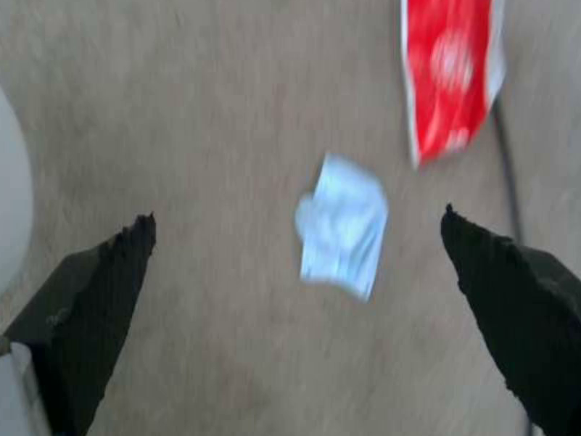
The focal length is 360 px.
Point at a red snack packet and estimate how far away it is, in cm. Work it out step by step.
Position in the image: (452, 62)
Edges: (402, 67), (505, 66)
Size in pixels = √((505 - 402)² + (67 - 66)²) = 103 px
Real size ≈ 13.7 cm
Depth = focal length · real size / size in pixels = 360 · 13.7 / 103 = 47.9 cm
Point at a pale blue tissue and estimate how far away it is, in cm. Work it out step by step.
Position in the image: (342, 236)
Edges: (295, 216), (383, 235)
Size in pixels = √((383 - 295)² + (235 - 216)²) = 90 px
Real size ≈ 11.5 cm
Depth = focal length · real size / size in pixels = 360 · 11.5 / 90 = 46.0 cm
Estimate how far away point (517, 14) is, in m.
0.473
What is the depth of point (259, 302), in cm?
45.1
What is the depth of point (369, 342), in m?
0.441
